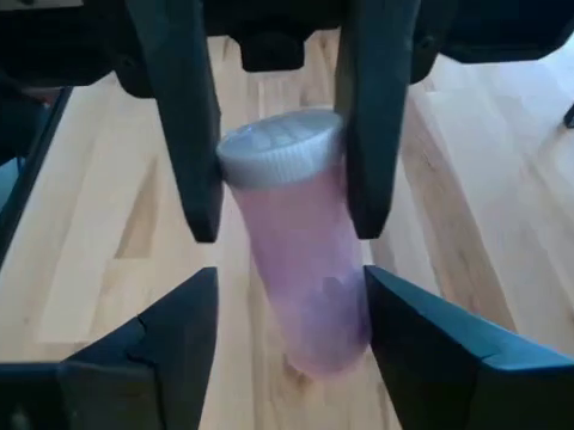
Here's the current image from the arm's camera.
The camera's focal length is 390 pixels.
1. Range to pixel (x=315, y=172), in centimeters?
~8.0 cm.
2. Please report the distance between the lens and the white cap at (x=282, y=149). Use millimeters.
~77 mm.
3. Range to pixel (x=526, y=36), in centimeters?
~11.0 cm.
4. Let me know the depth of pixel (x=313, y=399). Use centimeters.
~25.6 cm.
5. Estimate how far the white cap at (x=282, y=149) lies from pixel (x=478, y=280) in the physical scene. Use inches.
~10.8 in.
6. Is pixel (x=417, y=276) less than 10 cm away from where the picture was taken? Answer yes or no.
No.
